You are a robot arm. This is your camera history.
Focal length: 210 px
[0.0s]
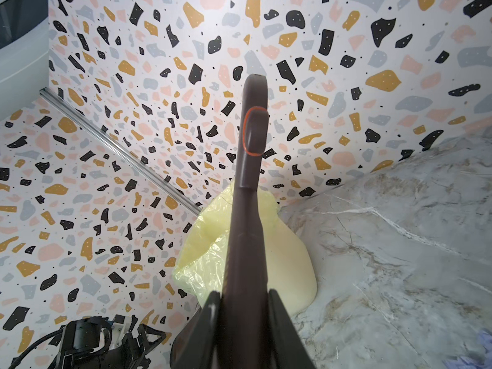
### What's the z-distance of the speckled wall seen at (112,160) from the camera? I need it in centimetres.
88.9

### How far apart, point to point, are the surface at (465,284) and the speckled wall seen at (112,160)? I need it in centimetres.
109.1

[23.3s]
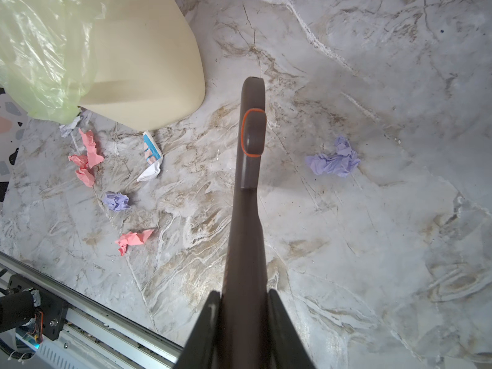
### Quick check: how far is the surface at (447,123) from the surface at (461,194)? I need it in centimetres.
8.8

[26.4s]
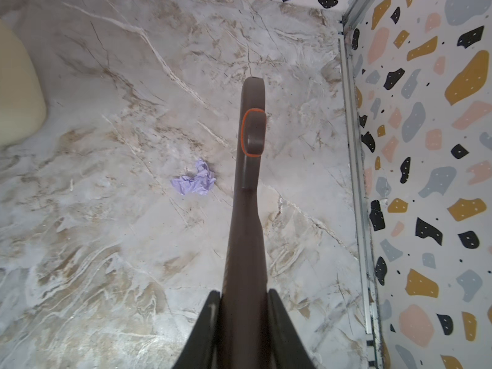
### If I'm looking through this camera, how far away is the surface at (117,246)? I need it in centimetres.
31.8

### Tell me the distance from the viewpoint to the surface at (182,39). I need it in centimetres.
40.1

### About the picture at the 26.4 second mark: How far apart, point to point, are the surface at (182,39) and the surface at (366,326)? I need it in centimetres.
59.7

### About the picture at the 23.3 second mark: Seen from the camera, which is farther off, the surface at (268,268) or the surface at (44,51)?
surface at (268,268)

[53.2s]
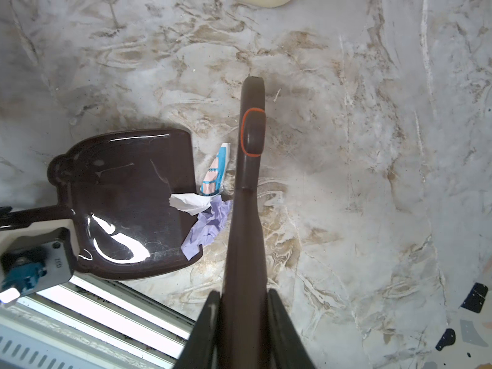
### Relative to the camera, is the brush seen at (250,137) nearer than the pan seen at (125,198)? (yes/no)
yes

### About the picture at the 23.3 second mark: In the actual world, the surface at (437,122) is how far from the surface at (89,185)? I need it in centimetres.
63.5

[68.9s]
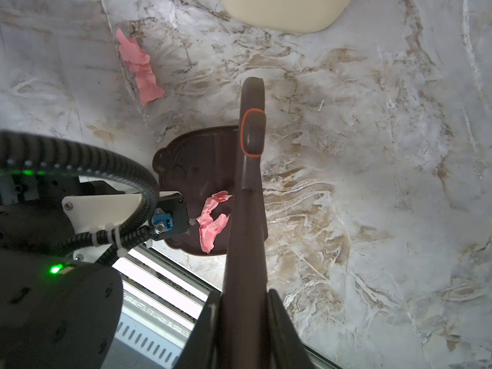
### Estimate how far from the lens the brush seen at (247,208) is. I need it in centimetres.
13.5

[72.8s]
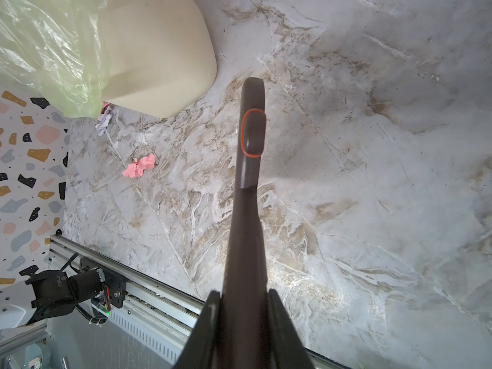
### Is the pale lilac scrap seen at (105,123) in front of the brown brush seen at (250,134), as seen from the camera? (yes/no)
no

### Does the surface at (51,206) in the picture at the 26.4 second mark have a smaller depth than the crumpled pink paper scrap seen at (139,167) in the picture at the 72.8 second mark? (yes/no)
yes

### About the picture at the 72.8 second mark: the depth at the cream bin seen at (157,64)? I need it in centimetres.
29.6

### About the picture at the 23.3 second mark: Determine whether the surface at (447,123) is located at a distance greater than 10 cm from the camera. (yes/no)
yes

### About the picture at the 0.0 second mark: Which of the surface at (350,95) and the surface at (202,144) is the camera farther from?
surface at (202,144)

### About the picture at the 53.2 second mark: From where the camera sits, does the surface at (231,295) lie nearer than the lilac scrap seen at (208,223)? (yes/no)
yes

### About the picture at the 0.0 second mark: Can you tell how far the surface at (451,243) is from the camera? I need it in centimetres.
34.4

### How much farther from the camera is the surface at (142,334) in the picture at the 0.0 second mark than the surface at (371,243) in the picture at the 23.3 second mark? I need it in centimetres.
23.8

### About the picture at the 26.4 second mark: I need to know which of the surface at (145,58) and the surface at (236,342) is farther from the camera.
surface at (145,58)

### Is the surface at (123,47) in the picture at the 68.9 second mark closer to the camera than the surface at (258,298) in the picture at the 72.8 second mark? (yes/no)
no

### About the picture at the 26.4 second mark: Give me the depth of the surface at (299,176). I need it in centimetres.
38.8

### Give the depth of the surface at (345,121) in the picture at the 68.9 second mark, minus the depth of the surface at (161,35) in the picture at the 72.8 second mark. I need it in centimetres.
4.8

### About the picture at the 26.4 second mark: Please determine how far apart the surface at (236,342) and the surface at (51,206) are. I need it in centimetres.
38.2

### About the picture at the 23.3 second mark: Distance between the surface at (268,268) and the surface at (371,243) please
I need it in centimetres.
14.7

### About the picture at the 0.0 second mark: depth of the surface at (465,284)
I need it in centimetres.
30.4

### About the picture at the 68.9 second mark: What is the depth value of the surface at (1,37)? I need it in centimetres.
29.1

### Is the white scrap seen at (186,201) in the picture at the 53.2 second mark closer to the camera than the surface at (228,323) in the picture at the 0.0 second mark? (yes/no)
no

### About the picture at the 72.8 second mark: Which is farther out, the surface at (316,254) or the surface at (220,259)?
surface at (220,259)

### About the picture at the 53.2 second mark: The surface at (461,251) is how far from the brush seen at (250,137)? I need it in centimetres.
46.7

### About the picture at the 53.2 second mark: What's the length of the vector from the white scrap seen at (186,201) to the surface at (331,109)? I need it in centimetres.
23.4

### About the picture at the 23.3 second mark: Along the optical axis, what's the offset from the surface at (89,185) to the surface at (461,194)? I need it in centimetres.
-19.7

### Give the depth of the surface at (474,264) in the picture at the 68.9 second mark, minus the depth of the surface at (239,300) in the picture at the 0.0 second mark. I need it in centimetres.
26.1

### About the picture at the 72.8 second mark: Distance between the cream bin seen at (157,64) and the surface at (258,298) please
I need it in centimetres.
32.4

